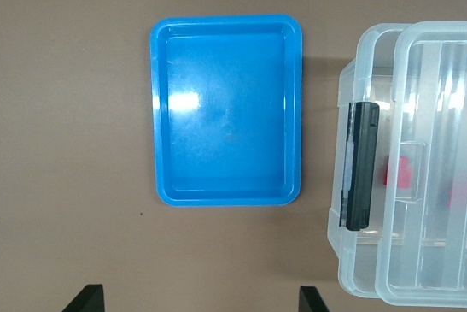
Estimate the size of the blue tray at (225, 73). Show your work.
Actual size ≈ 33.0 cm
Edges: (225, 17), (228, 205)
Size in pixels = √((228 − 225)² + (205 − 17)²) = 188 px
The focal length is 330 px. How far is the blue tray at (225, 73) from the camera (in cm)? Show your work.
Depth = focal length × actual size / size in pixels = 330 × 33.0 / 188 = 57.9 cm
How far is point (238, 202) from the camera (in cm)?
61.8
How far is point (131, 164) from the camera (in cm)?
63.3
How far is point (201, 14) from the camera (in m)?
0.59
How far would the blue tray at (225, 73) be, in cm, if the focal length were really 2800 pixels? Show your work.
Depth = focal length × actual size / size in pixels = 2800 × 33.0 / 188 = 491.5 cm
